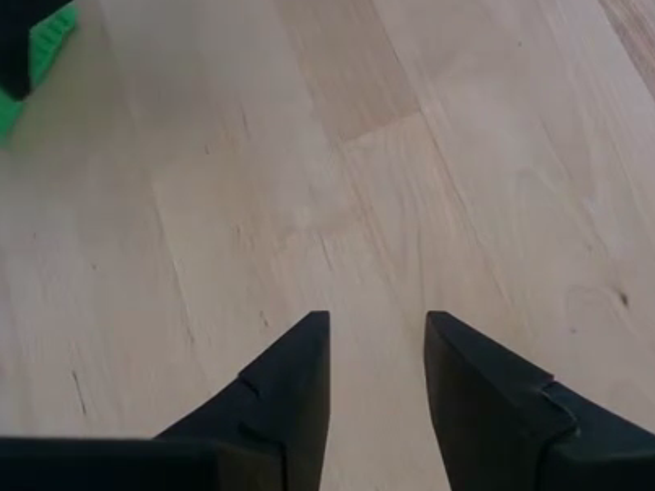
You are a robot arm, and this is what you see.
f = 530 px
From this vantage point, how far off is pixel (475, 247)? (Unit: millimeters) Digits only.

235

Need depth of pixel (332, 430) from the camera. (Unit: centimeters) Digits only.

23

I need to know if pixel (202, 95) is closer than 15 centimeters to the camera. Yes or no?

No.

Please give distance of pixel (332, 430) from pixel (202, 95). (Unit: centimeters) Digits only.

18

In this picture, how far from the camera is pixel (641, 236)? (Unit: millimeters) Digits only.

222

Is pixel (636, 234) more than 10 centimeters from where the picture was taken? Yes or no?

Yes.

